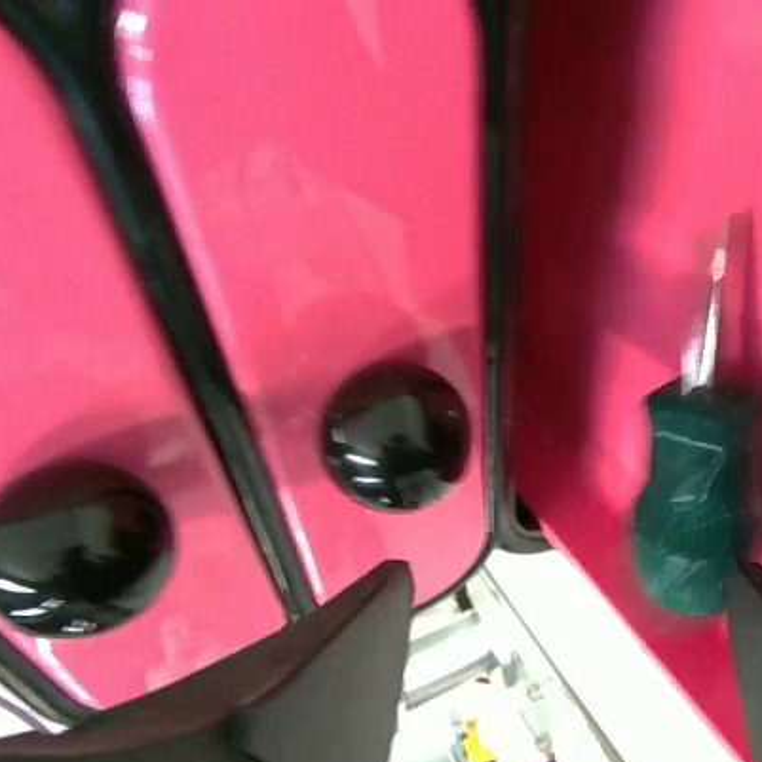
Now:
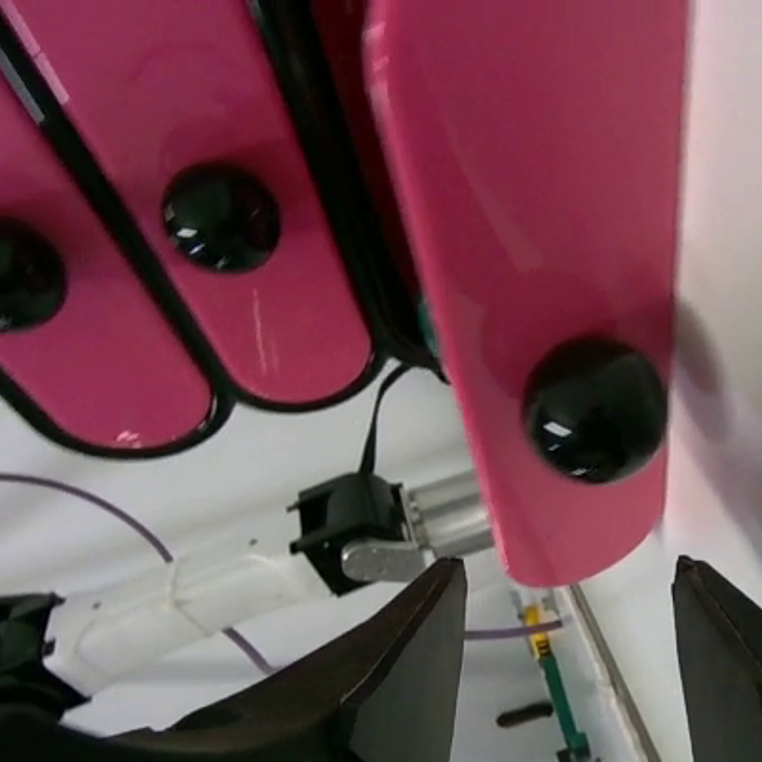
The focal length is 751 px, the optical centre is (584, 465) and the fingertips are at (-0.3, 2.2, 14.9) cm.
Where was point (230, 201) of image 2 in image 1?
[423, 421]
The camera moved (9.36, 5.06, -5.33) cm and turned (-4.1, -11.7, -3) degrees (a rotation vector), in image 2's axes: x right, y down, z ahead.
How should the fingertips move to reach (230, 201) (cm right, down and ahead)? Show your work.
Same point in image 1: (423, 421)
Lens distortion: small
With the camera's turn undone = (423, 421) rotated by (4.1, 11.7, 3) degrees = (582, 364)
Disparity in x = 582 - 230 = 352 px
Pixels from centre = 582 - 584 = -2 px
Depth = (focal length * move right - pixels from centre * move ahead) / disparity = (751 * 9.36 - (-2) * (-5.33)) / 352 = (7029.36 - 10.66) / 352 = 7018.7 / 352 = 19.9 cm
Right of the camera ≈ -9.5 cm
Down from the camera ≈ -7.1 cm
From the fingertips = (right, down, depth) - fingertips = (-9.5, -7.1, 19.9) - (-0.3, 2.2, 14.9) = (-9.2, -9.3, 5.0) cm
Between the fingers? no
